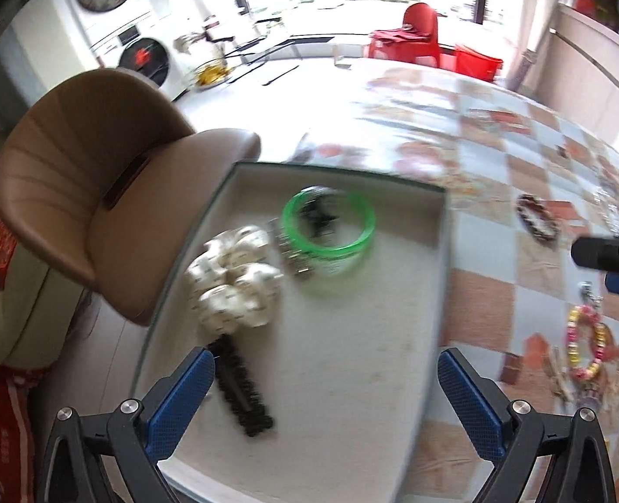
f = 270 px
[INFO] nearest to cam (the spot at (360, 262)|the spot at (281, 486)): the spot at (281, 486)
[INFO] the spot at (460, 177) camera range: 25.6 cm
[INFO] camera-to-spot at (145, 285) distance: 40.7 cm
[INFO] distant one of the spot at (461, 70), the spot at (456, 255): the spot at (461, 70)
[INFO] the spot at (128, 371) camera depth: 78.6 cm
